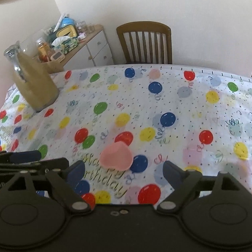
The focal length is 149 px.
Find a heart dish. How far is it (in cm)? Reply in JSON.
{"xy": [116, 156], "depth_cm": 32.1}
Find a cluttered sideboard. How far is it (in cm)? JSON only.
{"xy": [79, 44], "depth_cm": 86.0}
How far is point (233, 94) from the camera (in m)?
0.360
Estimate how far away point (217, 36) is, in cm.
79.0
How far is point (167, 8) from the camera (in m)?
0.762
